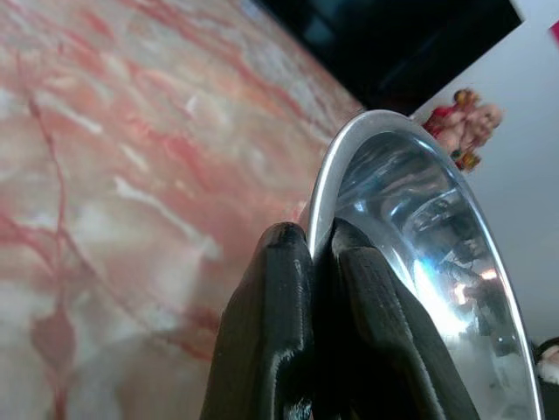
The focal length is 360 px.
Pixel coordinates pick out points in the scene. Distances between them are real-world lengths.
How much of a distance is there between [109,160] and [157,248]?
6.1 cm

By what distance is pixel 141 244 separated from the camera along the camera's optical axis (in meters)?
0.184

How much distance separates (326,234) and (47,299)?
11.8 cm

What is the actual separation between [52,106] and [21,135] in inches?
1.30

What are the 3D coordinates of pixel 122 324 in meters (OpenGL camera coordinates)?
(-0.069, -0.048, -0.152)

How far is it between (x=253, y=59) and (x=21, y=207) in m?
0.412

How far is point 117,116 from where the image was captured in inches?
9.12

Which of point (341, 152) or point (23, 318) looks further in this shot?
point (23, 318)

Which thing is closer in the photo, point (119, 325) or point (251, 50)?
point (119, 325)

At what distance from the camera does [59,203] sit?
6.56 inches

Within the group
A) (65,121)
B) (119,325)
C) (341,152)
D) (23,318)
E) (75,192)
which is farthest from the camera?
(65,121)

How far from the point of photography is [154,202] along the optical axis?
0.685ft

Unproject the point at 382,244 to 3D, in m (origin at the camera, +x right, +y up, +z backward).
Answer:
(0.054, -0.018, -0.190)

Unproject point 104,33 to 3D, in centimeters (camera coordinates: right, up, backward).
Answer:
(-14.1, 14.1, -27.8)

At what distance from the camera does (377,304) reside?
6.3 cm

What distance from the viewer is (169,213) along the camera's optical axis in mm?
212

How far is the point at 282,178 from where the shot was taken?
34.1 cm

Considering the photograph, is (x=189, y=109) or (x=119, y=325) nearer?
(x=119, y=325)

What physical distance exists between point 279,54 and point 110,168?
48.2 cm

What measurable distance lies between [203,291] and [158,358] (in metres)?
0.045

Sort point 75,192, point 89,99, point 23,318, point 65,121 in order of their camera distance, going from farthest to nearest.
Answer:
point 89,99 > point 65,121 > point 75,192 > point 23,318

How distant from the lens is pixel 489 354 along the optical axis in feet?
0.631

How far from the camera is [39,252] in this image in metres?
0.147
